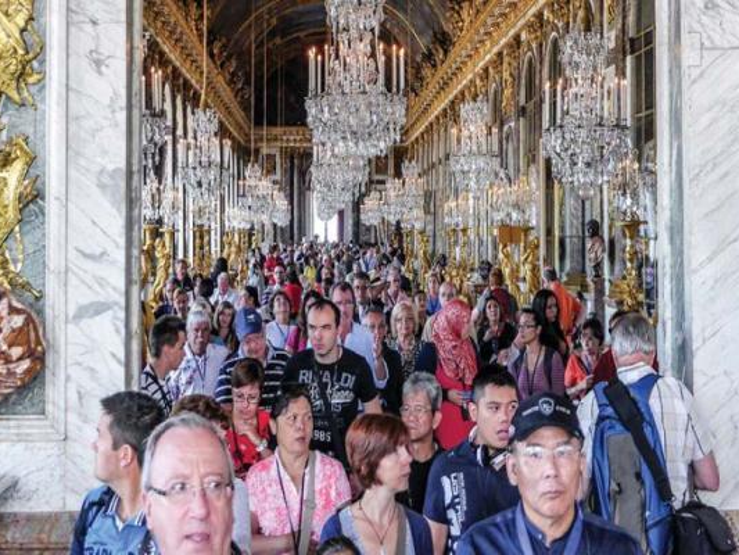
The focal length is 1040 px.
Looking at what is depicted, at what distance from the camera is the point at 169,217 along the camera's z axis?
17.4m

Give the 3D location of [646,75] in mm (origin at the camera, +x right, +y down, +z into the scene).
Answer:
(3373, -2454, 12683)

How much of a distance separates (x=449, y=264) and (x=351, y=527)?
70.4 ft

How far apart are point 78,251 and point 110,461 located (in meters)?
1.95

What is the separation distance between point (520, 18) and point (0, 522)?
16423mm

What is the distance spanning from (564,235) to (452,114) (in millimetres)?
15271

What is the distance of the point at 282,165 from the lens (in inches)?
2062

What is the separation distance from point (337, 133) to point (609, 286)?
4229 millimetres

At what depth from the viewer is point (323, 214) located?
37.6m

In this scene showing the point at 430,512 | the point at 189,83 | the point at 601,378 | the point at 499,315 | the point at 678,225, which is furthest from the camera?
the point at 189,83

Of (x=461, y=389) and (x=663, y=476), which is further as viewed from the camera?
(x=461, y=389)

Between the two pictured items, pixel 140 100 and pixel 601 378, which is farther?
pixel 601 378

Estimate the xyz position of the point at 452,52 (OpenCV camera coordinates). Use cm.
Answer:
(231, -626, 2892)

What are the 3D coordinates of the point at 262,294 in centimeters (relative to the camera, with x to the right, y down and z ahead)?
(-184, 30, 1787)

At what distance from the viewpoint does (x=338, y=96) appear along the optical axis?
12.0 meters

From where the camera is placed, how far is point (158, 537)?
8.08 feet

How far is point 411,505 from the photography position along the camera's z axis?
4682 millimetres

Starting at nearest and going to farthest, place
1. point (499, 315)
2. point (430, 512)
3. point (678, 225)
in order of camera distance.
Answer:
point (430, 512)
point (678, 225)
point (499, 315)

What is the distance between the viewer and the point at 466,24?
83.2 ft

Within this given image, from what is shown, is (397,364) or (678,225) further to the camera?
(397,364)

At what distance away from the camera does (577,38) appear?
10.7 m

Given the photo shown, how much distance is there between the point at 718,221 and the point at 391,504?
2.58 meters

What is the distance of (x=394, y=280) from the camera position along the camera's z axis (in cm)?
1371
